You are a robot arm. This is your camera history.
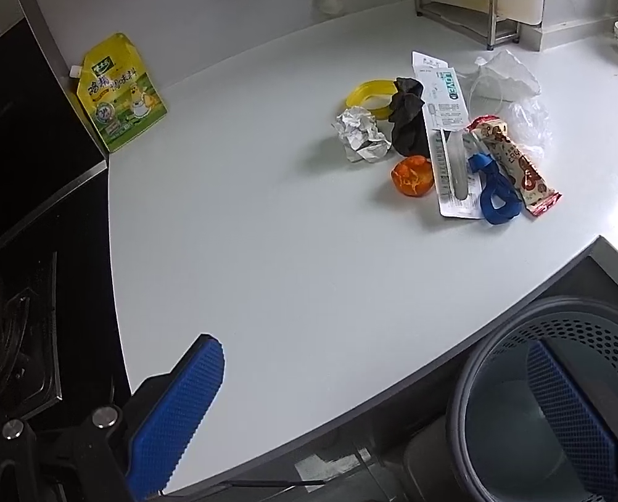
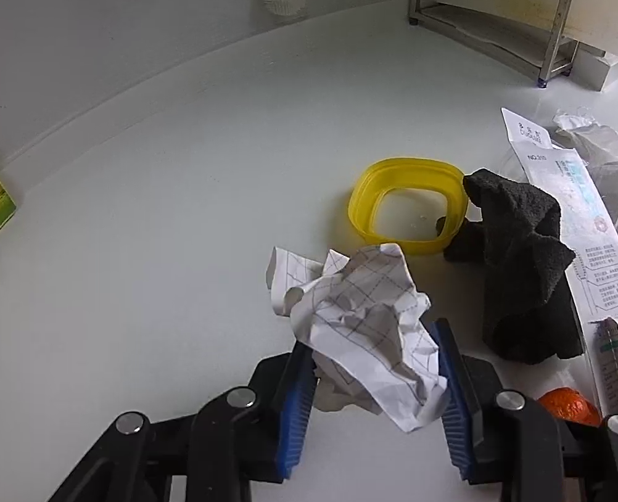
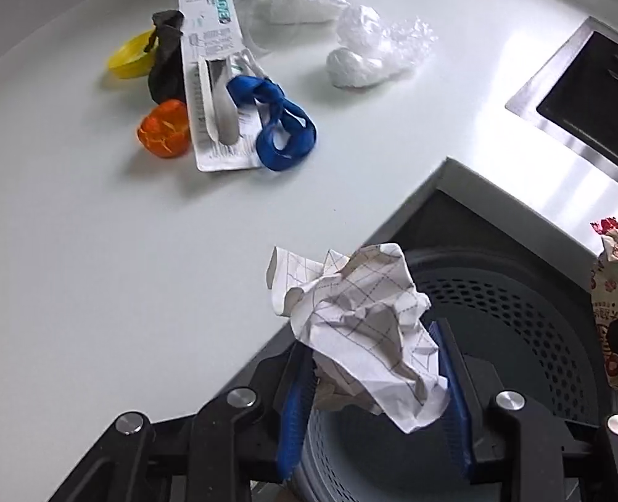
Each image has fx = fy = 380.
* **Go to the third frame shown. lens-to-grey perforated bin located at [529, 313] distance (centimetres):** 30.3
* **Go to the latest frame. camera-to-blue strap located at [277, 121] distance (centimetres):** 26.3
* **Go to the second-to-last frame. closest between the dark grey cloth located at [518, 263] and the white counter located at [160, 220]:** dark grey cloth
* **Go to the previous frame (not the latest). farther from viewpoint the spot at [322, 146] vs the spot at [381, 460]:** spot at [322, 146]
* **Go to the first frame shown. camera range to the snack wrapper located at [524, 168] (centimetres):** 33.3
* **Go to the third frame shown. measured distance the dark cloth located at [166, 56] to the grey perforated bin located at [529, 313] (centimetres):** 39.5
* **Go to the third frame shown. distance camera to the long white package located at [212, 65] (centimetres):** 26.6
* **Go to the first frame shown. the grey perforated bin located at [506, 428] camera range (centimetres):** 48.1
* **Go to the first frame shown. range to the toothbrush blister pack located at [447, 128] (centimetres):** 37.5
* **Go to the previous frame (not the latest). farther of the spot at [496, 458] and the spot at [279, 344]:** spot at [279, 344]
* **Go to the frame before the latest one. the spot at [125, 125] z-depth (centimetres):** 34.5
